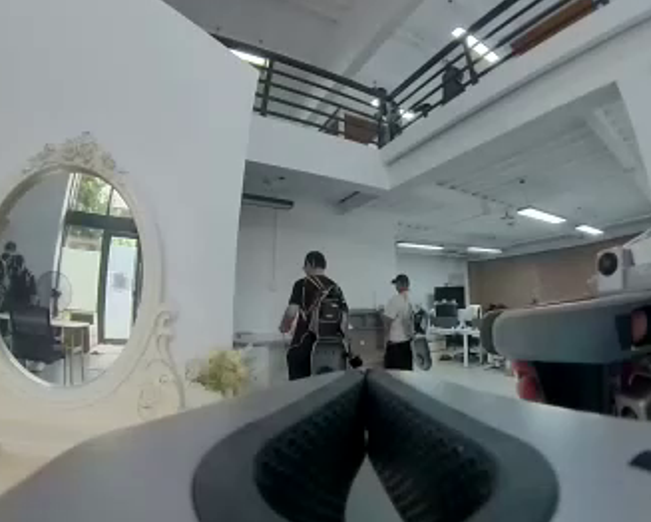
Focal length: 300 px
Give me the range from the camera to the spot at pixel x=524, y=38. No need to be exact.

1.9 metres.

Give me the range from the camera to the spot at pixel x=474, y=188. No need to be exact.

3.5 metres.

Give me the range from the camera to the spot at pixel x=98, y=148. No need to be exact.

0.7 metres.

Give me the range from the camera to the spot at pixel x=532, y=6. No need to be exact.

1.7 metres.

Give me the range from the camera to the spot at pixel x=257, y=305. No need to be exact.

3.6 metres.

